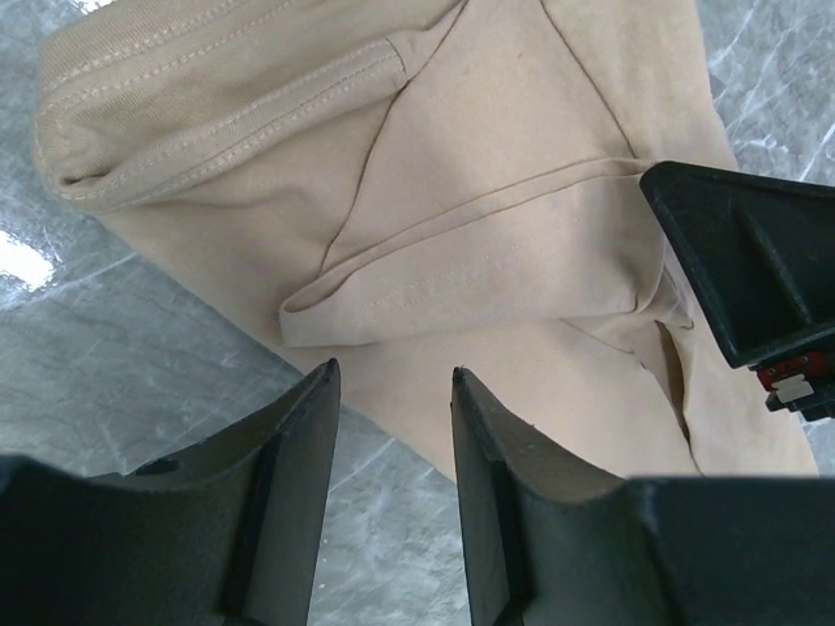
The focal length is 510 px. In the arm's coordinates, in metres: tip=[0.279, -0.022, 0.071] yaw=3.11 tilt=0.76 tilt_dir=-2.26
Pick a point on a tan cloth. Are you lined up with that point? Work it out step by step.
Tan cloth: at (393, 183)
Going straight down, the gripper lands at: (335, 329)
Offset right in the picture: about 0.029 m
Offset up in the picture: about 0.052 m
Picture right, in the arm's axes = (cos(yaw), sin(yaw)) = (cos(3.11), sin(3.11)) = (-1.000, 0.032)
Picture up, in the arm's axes = (-sin(yaw), cos(yaw)) = (-0.032, -1.000)
Move = offset right * picture right + offset up * picture up = 0.029 * (-1.000, 0.032) + 0.052 * (-0.032, -1.000) = (-0.031, -0.051) m
Target = tip + move = (0.279, -0.022) + (-0.031, -0.051) = (0.248, -0.073) m
Distance to move = sqrt((-0.031)^2 + (-0.051)^2) = 0.060 m
Lined up (within 0.02 m)? 0.060 >= 0.02, so no
